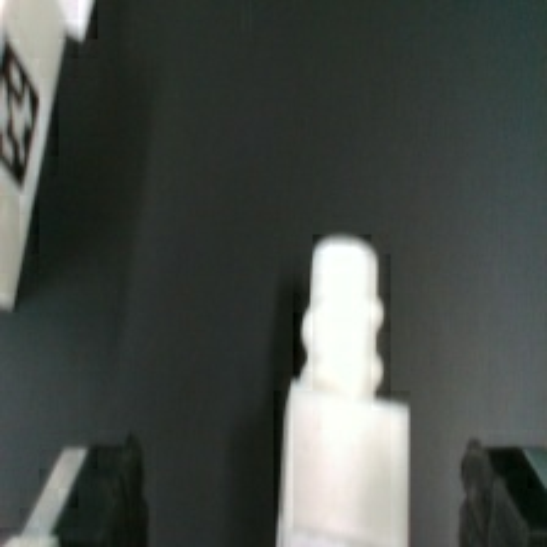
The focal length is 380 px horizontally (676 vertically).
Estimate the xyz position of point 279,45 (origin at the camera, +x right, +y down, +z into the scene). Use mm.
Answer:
(1, -47, 145)

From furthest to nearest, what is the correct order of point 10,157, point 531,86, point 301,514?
point 531,86, point 10,157, point 301,514

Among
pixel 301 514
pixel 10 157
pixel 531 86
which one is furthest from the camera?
pixel 531 86

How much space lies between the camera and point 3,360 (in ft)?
0.41

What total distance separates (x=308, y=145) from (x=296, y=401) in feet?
0.21

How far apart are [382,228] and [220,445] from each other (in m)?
0.07

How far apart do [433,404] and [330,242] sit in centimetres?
5.0

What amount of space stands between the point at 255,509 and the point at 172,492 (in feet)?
0.09

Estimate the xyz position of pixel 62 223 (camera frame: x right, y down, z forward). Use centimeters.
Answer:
(-7.3, -0.9, 13.1)

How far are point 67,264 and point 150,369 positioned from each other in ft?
0.12

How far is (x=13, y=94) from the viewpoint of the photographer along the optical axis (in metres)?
0.12

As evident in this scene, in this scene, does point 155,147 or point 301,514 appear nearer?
point 301,514

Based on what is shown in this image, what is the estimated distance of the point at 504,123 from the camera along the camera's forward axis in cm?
14.5

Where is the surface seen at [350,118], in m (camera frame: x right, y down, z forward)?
(0.027, -0.031, 0.142)

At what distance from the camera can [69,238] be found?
131mm

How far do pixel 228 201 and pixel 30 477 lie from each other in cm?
7.8

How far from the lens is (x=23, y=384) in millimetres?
123

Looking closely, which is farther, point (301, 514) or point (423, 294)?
point (423, 294)

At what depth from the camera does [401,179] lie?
0.457 feet

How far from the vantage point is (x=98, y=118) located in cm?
13.8

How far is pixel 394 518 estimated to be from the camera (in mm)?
91

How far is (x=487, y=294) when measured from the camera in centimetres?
13.4
